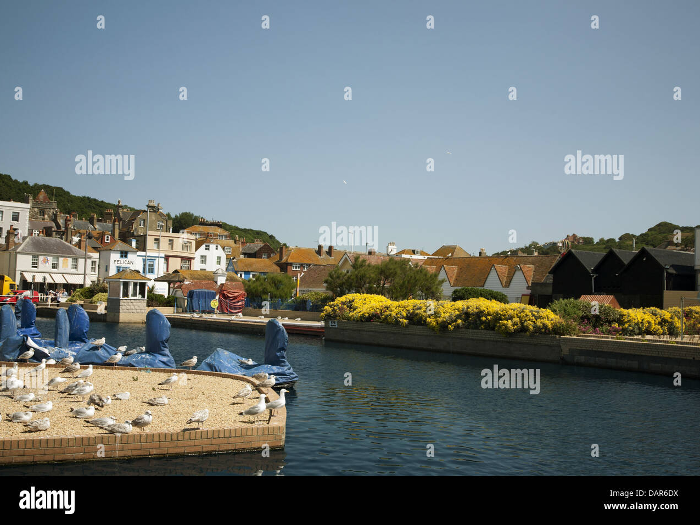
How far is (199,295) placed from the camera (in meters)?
63.7

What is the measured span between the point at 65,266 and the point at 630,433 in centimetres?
7579

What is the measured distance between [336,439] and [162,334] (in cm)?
994

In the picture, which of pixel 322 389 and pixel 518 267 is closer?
pixel 322 389

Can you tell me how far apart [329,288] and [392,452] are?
39.0m

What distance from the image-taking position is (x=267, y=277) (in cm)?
6417

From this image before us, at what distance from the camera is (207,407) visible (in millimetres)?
15498

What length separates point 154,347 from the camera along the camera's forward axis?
22606 millimetres

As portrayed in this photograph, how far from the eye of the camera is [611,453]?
15321mm

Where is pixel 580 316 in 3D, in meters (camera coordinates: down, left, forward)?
(3.29, -14.00, 34.91)

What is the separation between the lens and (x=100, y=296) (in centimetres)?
6340

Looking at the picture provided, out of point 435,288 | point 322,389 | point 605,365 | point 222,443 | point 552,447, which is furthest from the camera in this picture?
point 435,288

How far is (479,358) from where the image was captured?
35081 millimetres

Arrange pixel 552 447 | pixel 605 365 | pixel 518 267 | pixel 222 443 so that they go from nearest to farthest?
pixel 222 443 → pixel 552 447 → pixel 605 365 → pixel 518 267

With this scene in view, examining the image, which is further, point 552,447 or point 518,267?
point 518,267

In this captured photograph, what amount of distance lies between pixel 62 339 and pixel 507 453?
18.6 m

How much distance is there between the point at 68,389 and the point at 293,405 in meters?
7.23

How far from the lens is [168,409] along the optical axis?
15.1 meters

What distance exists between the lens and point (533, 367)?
31.4 meters

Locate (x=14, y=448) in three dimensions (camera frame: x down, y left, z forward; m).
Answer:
(3.82, 6.90, 11.77)

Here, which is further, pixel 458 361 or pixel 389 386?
pixel 458 361

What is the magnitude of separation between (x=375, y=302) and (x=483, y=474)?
102ft
